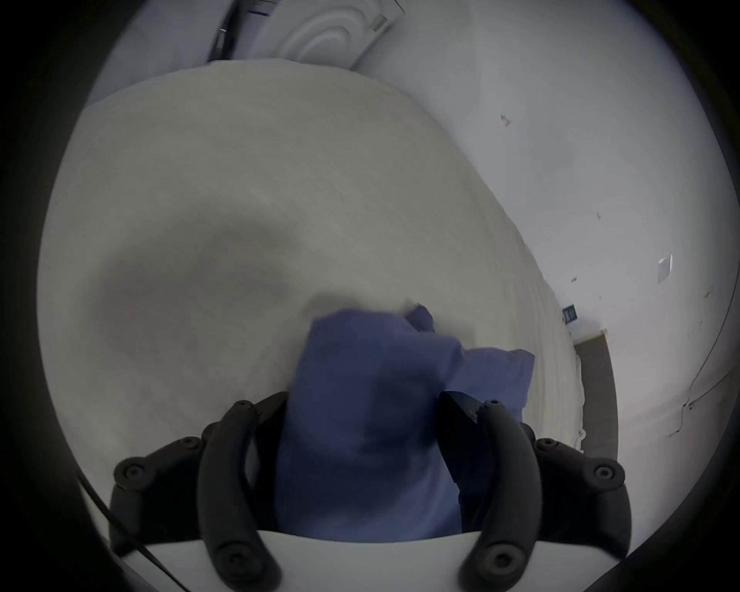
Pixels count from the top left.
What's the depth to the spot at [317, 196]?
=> I'd estimate 14.9 cm.
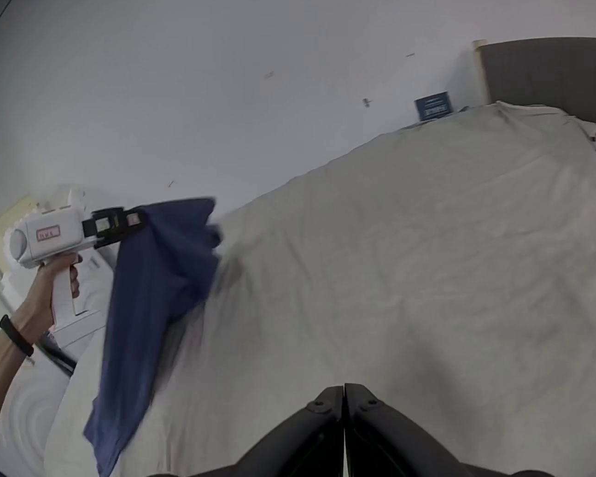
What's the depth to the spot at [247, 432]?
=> I'd estimate 26.5 cm.
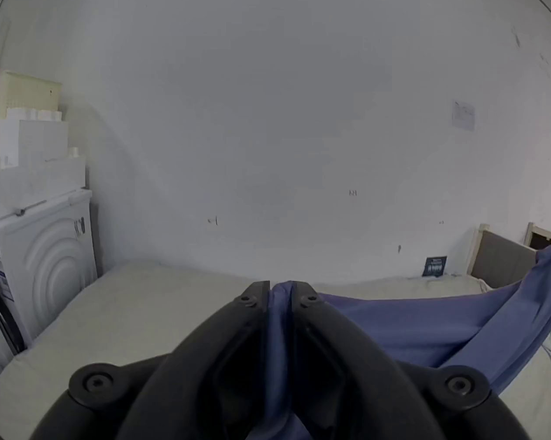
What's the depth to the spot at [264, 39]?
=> I'd estimate 90.7 cm.
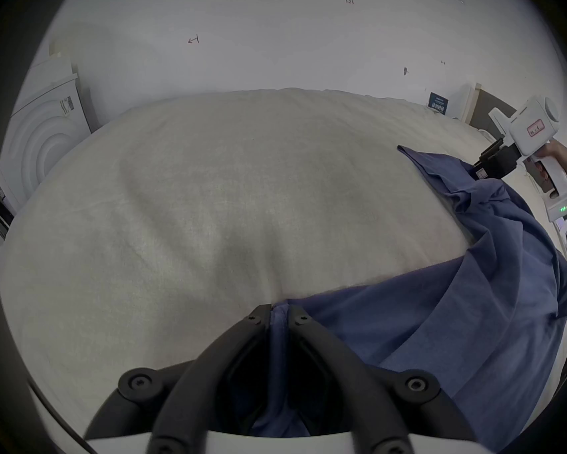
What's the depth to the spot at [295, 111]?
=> I'd estimate 32.4 cm.
